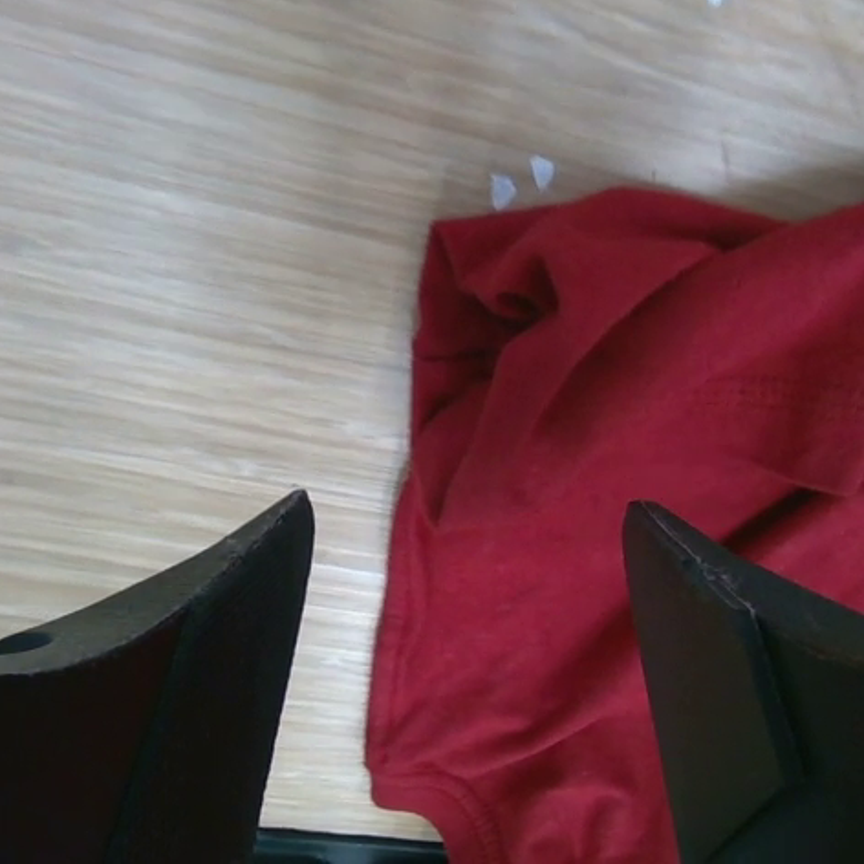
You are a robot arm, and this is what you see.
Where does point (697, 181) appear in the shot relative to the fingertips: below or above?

above

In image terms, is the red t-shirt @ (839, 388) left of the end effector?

no

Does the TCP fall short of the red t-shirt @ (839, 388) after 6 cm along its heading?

no

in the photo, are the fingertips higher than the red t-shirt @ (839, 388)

no

